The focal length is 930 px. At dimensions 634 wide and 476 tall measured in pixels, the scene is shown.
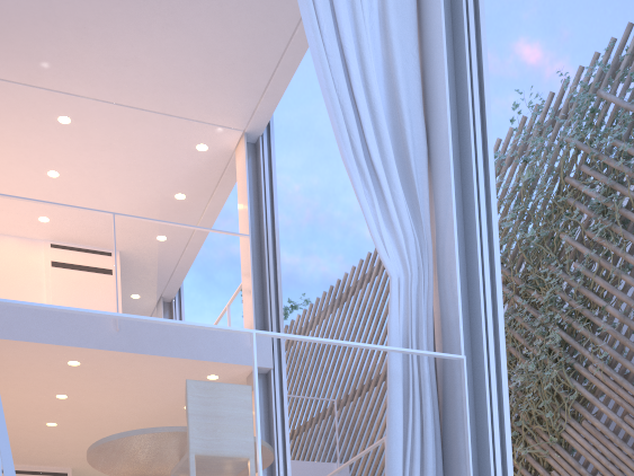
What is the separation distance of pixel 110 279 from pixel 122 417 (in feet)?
3.54

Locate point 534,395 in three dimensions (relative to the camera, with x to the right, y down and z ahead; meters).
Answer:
(1.20, 0.79, 5.27)

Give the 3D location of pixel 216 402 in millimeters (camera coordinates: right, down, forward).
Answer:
(-284, 421, 2695)

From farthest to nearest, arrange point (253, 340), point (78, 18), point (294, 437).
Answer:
point (294, 437) > point (78, 18) > point (253, 340)

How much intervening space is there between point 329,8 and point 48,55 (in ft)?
5.95

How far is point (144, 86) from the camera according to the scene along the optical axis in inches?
195

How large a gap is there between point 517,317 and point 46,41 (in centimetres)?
267

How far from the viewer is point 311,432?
7601 mm

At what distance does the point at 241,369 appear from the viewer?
15.5ft

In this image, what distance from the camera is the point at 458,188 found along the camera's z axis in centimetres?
325

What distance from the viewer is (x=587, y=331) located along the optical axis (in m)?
5.03

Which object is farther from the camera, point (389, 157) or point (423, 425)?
point (389, 157)

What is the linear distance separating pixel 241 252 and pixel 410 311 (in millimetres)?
2197

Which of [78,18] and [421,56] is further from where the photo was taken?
[78,18]

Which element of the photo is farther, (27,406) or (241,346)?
(27,406)

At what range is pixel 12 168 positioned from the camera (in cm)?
544

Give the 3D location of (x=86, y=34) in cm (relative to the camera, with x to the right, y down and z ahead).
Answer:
(-96, -76, 465)

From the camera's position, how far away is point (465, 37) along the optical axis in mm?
3400

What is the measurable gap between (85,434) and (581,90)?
325 centimetres

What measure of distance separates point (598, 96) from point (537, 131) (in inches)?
14.8

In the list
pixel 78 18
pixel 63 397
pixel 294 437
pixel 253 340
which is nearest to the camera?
pixel 253 340

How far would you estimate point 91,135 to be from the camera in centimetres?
523

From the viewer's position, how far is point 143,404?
16.7ft
